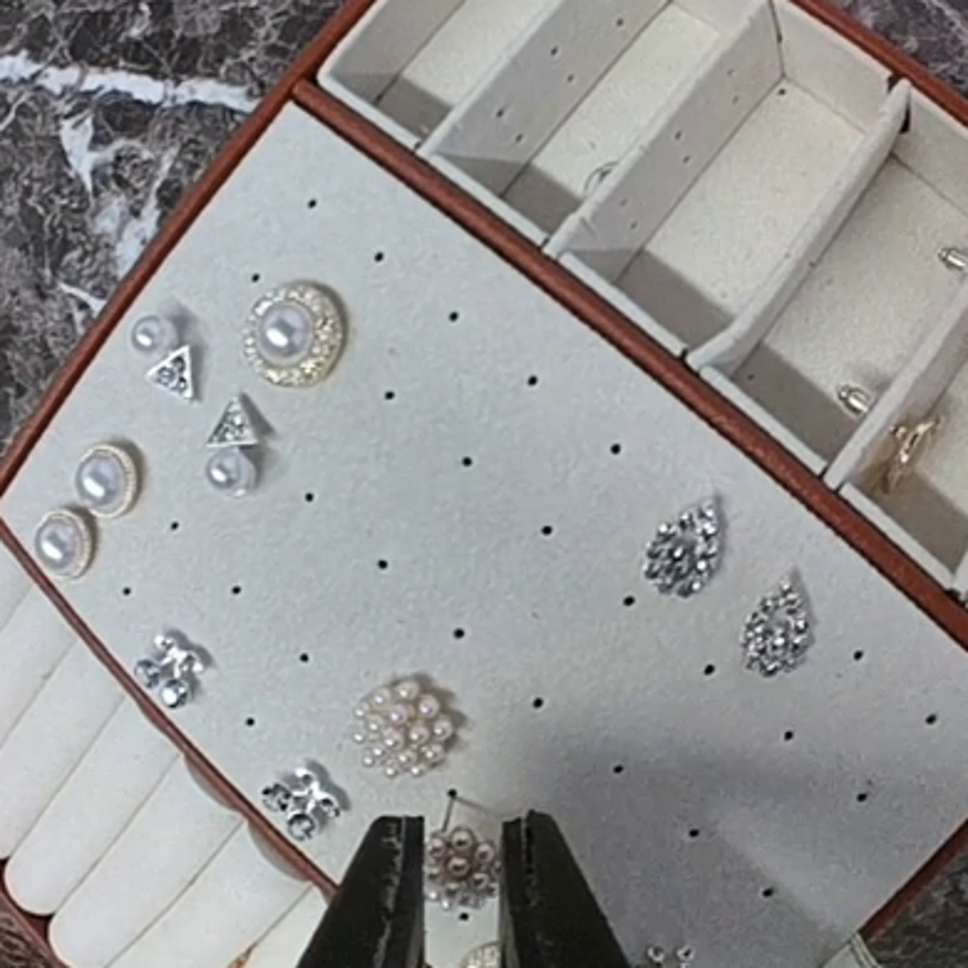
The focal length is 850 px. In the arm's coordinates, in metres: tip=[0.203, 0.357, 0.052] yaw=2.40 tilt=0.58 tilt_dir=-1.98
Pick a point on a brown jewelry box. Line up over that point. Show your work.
Brown jewelry box: pixel (313, 88)
Where the gripper would land: (488, 803)
Error right in the picture ≈ -0.027 m
Error up in the picture ≈ 0.107 m
Picture right, in the arm's axes = (cos(yaw), sin(yaw)) = (cos(2.40), sin(2.40)) = (-0.737, 0.675)
Picture up, in the arm's axes = (-sin(yaw), cos(yaw)) = (-0.675, -0.737)
Move = error right * picture right + error up * picture up = -0.027 * (-0.737, 0.675) + 0.107 * (-0.675, -0.737) = (-0.052, -0.097) m
Goal = tip + move = (0.203, 0.357) + (-0.052, -0.097) = (0.151, 0.260) m
Distance to move = sqrt((-0.052)^2 + (-0.097)^2) = 0.110 m
Lined up to begin with (within 0.02 m)? 0.110 >= 0.02, so no
